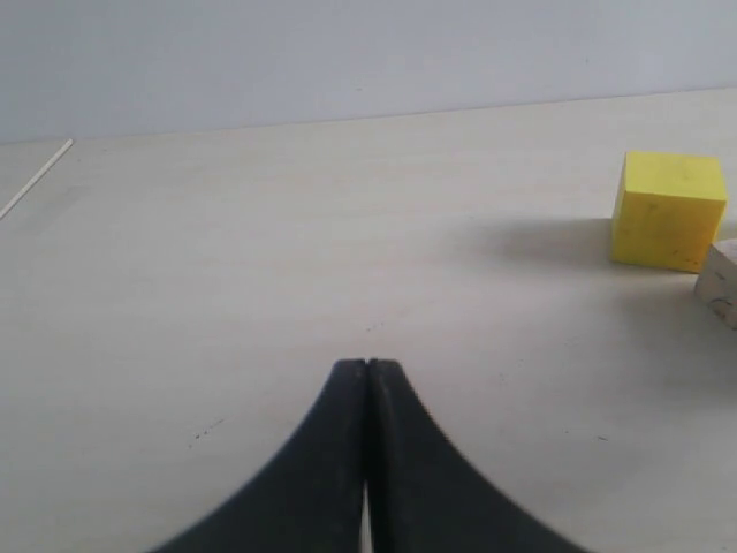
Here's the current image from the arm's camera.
When you look at this photo, can you tell me which of the two, point (112,533) or point (136,403), is positioned farther away from the camera that took it? Answer in a sentence.
I think point (136,403).
distance camera point (510,424)
Answer in a sentence.
Point (510,424) sits about 30.8 centimetres away.
What is the depth value of point (640,393)? Answer in a sentence.
It's 31.8 centimetres away.
Depth check: which is nearer the camera, point (173,369) or point (381,177)? Answer in a sentence.
It looks like point (173,369) is nearer.
Quick one: depth of point (675,182)? Tell me briefly.
Approximately 37.9 centimetres.
Give an estimate of the distance between point (640,393) and point (112,533). Tell me briefly.
Roughly 28.5 centimetres in a straight line.
